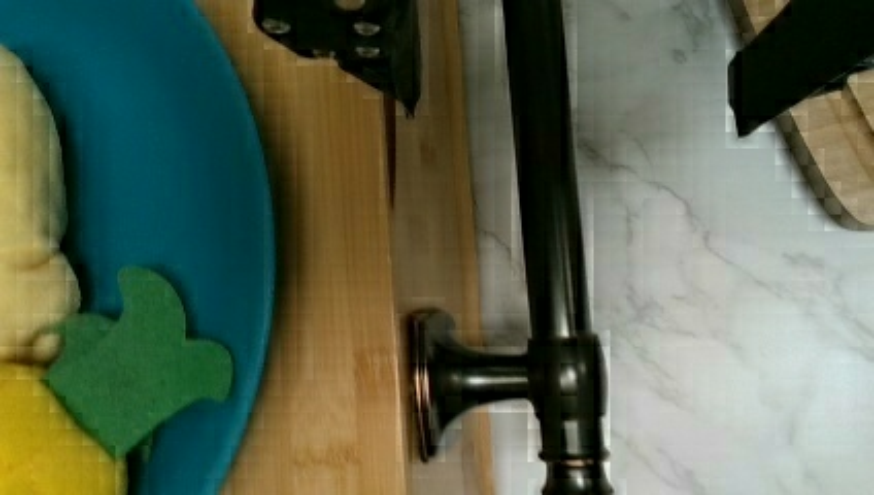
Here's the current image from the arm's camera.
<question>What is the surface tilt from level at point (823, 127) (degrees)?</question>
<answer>1</answer>
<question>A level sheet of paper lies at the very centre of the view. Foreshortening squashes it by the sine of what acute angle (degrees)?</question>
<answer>73</answer>
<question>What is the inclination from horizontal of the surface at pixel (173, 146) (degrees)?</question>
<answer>12</answer>
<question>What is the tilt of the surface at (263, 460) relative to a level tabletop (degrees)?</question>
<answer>2</answer>
